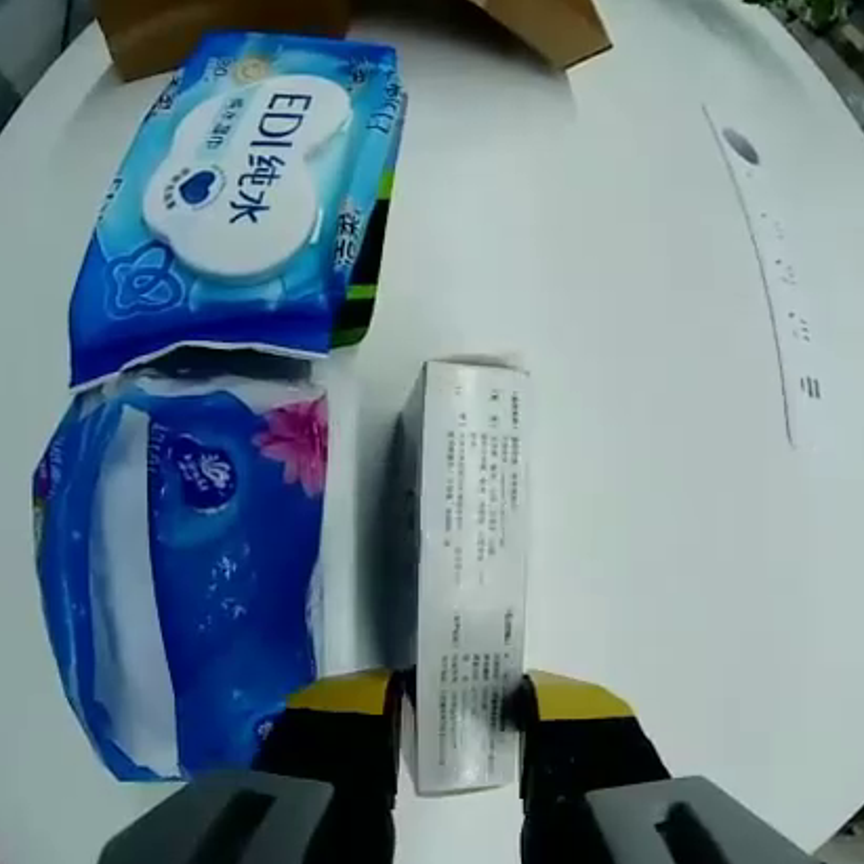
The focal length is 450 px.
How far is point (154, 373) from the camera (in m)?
0.11
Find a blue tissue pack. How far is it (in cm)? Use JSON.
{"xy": [186, 556], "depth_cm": 9.2}
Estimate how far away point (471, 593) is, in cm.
10.1
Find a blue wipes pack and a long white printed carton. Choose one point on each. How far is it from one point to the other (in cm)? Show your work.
Blue wipes pack: pixel (249, 188), depth ≈ 12.4 cm
Long white printed carton: pixel (465, 556), depth ≈ 10.1 cm
Difference across the image ≈ 14.2 cm
Depth difference = 12.4 − 10.1 = 2.3 cm
Total distance = √(difference across the image² + depth difference²) = √(14.2² + 2.3²) = 14.4 cm
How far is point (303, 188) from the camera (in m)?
0.13
